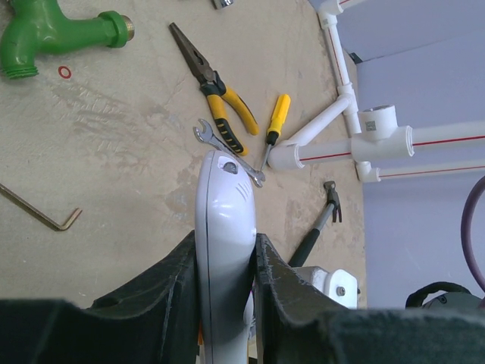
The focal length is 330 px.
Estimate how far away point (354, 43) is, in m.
0.836
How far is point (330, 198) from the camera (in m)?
0.617
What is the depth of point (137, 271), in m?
0.275
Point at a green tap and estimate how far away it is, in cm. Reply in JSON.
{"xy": [40, 32], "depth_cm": 20.7}
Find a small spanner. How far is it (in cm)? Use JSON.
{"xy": [205, 136], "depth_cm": 35.6}
